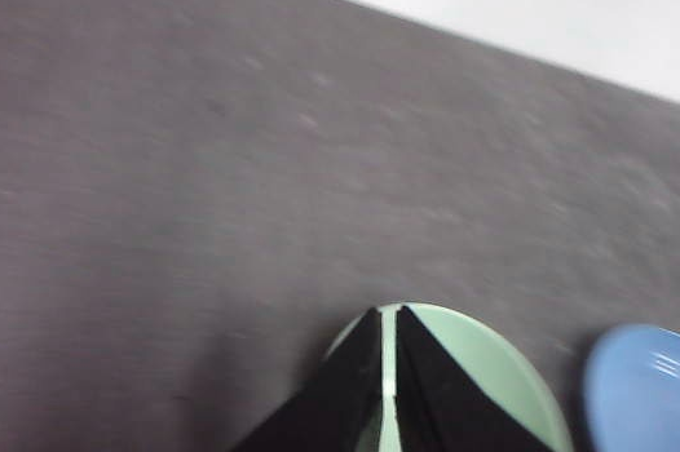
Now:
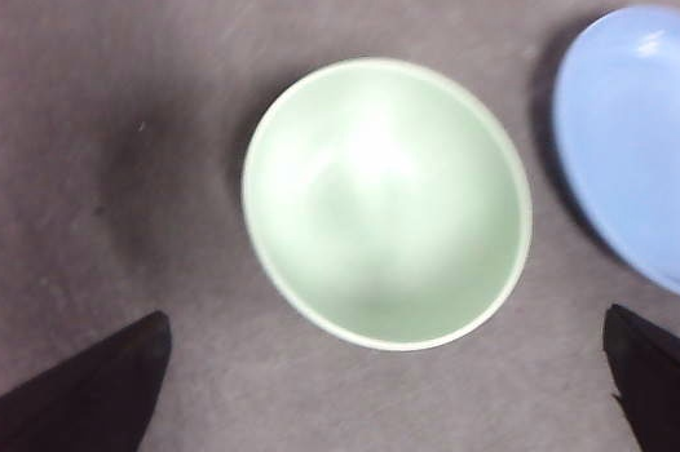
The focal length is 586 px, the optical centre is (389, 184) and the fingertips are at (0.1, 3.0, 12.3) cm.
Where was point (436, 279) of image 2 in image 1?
out of view
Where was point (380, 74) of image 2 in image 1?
[456, 321]
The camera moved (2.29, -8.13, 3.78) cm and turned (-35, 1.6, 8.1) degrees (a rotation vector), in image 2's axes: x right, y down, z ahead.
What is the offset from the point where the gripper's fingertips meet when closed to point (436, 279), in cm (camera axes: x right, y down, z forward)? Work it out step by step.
Same point in image 1: out of view, so can't triangulate
Depth: about 29.3 cm
Right of the camera = (x - centre x) * depth / focal length = (436 - 389) * 29.3 / 586 = 2.4 cm
Down from the camera = (y - centre y) * depth / focal length = (279 - 184) * 29.3 / 586 = 4.8 cm
From the fingertips = (right, down, depth) - fingertips = (2.4, 4.8, 29.3) - (0.1, 3.0, 12.3) = (2.3, 1.8, 17.0) cm
Between the fingers? no
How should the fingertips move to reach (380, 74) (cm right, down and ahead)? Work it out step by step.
Same point in image 1: (456, 321)
Lens distortion: small
Without the rotation = (456, 321) rotated by (35, -1.6, -8.1) degrees = (435, -60)
Disparity in y = -60 - 74 = -134 px
Pixels from centre = -60 - 184 = -244 px
Depth = (focal length * move down - pixels from centre * move ahead) / disparity = (586 * (-8.13) - (-244) * 3.78) / (-134) = (-4764.18 - (-922.32)) / (-134) = -3841.86 / (-134) = 28.7 cm
Right of the camera = (x - centre x) * depth / focal length = (380 - 389) * 28.7 / 586 = -0.4 cm
Down from the camera = (y - centre y) * depth / focal length = (74 - 184) * 28.7 / 586 = -5.4 cm
From the fingertips = (right, down, depth) - fingertips = (-0.4, -5.4, 28.7) - (0.1, 3.0, 12.3) = (-0.5, -8.4, 16.4) cm
Between the fingers? no
